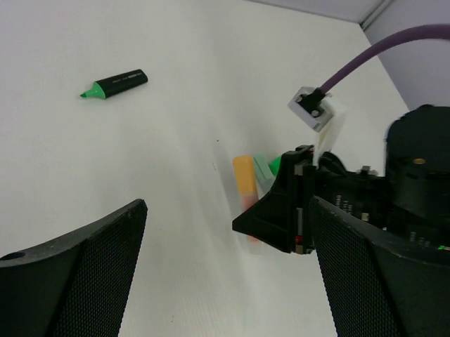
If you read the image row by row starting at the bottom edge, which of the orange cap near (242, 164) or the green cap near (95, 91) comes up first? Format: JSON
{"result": "the orange cap"}
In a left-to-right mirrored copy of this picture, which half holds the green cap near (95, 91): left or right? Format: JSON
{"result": "right"}
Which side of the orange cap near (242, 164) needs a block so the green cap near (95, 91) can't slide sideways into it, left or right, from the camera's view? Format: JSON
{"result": "left"}
